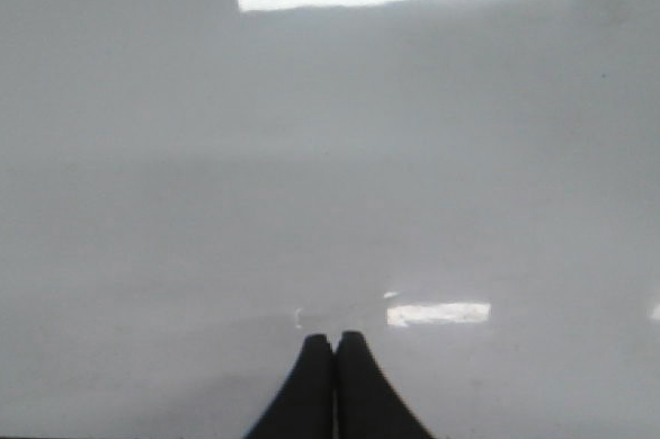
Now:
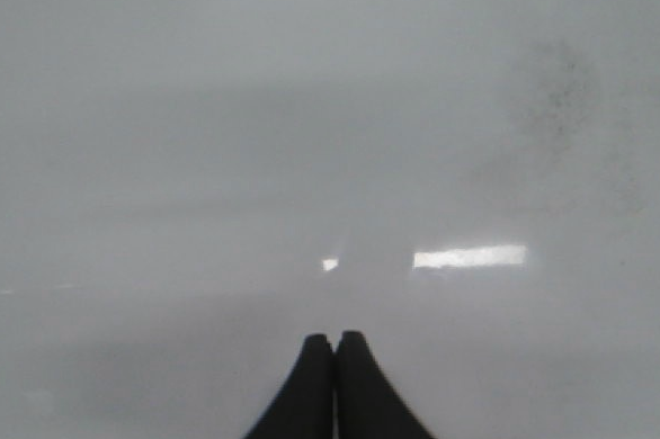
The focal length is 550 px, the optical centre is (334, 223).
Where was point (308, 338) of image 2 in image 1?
on the gripper
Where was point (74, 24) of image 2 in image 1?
out of view
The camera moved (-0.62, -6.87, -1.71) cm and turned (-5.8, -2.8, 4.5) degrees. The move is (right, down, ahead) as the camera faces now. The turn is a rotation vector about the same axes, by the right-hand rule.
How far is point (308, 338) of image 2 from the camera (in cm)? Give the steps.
Match in image 1: it moves with the camera, so can't triangulate
Depth ≈ 11.1 cm
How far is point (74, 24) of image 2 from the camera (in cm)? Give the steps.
Match in image 1: out of view, so can't triangulate
Depth ≈ 18.1 cm
